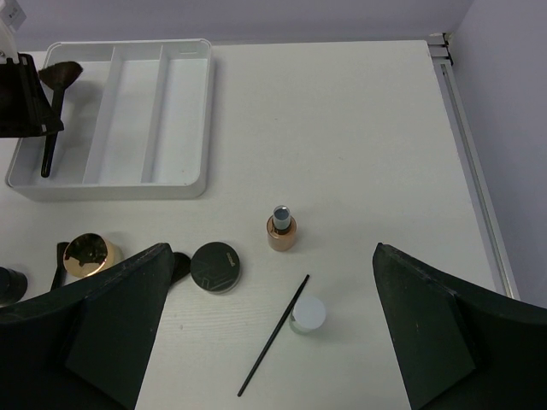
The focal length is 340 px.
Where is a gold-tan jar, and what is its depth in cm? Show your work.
Pixel: (88, 254)
Opposite edges: (63, 264), (112, 244)
Size in pixels = sqrt((112 - 63)^2 + (264 - 244)^2) = 53 px
Physical size: about 6.1 cm
Depth = focal length * physical size / size in pixels = 340 * 6.1 / 53 = 39.1 cm
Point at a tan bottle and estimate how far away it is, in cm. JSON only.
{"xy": [281, 231], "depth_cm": 39.3}
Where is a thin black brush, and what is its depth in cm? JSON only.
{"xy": [273, 335], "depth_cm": 40.6}
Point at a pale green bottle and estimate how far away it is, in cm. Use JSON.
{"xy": [308, 314], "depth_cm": 30.8}
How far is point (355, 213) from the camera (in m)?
0.469
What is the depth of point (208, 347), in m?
0.404
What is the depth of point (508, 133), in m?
0.495
